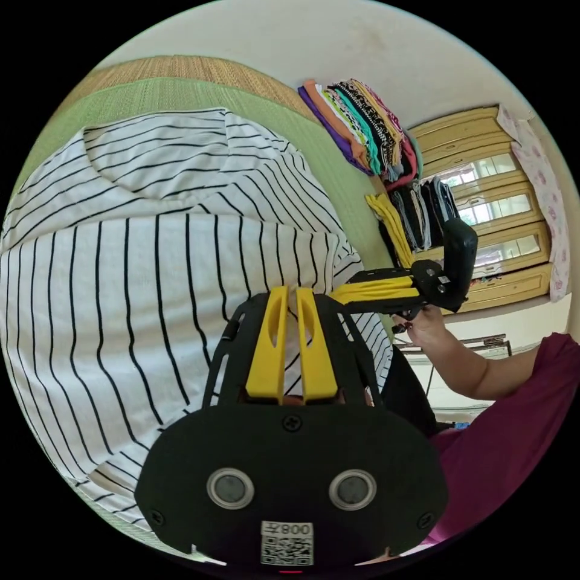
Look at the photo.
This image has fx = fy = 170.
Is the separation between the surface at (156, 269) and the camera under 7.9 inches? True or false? True.
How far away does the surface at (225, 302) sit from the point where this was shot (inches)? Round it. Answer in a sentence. The estimated depth of the surface at (225, 302) from the camera is 6 inches.
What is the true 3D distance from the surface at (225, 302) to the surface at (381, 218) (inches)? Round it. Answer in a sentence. The Euclidean distance from the surface at (225, 302) to the surface at (381, 218) measures 27 inches.
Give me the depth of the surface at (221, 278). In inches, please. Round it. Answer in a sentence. Looking through the camera, the surface at (221, 278) is about 6 inches away.
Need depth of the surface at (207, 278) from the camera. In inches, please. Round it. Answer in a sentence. The distance between the lens and the surface at (207, 278) is 6 inches.
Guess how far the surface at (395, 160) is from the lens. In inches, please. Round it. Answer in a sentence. Seen from the camera, the surface at (395, 160) lies at a depth of 24 inches.
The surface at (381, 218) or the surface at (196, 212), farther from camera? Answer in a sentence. Ranking the surface at (381, 218) and the surface at (196, 212) by depth, the farther comes out as the surface at (381, 218).
